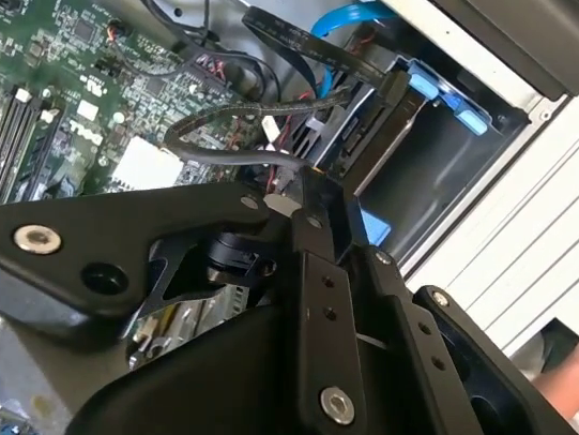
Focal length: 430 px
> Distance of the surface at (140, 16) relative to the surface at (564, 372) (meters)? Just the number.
0.721
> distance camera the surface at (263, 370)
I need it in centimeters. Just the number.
7.5
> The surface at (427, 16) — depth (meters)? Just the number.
0.170
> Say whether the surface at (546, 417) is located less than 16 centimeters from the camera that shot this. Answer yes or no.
Yes
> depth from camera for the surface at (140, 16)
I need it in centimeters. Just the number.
31.8
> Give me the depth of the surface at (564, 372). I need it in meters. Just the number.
0.621
